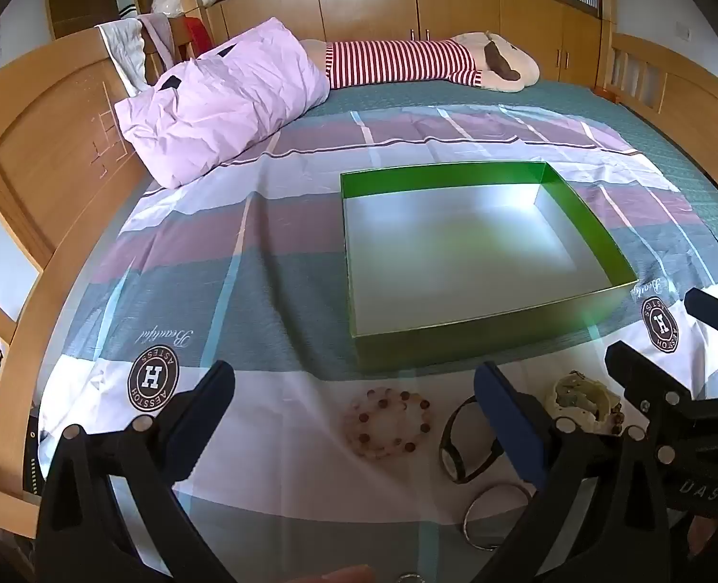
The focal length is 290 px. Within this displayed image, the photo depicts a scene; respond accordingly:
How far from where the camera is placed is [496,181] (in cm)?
32.8

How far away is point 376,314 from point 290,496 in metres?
0.19

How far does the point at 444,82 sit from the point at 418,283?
2.947ft

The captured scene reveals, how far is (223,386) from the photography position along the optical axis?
9.3 cm

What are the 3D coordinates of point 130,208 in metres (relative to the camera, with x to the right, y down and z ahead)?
(-0.511, -0.180, 0.489)

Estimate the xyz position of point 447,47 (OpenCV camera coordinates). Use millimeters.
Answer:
(317, -841, 725)

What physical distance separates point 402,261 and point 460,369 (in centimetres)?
13.5

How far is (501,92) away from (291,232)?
87.7cm

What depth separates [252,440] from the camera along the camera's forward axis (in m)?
0.22

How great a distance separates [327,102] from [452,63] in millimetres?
469

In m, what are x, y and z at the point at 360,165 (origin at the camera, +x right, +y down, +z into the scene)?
(0.004, -0.209, 0.458)

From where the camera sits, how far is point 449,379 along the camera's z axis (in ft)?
0.78

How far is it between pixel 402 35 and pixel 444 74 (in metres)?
0.31

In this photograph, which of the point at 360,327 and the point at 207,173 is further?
the point at 207,173

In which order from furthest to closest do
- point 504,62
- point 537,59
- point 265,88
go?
point 537,59 > point 504,62 > point 265,88

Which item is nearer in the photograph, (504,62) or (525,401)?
(525,401)

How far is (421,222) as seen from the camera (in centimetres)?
35.5

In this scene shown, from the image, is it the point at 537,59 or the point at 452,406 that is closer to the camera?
the point at 452,406

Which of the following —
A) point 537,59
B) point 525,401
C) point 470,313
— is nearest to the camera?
point 525,401

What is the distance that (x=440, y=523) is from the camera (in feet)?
0.54

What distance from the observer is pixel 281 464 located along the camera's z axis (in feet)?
0.67

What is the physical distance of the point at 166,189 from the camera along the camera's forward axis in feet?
1.67

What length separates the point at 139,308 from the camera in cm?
31.9
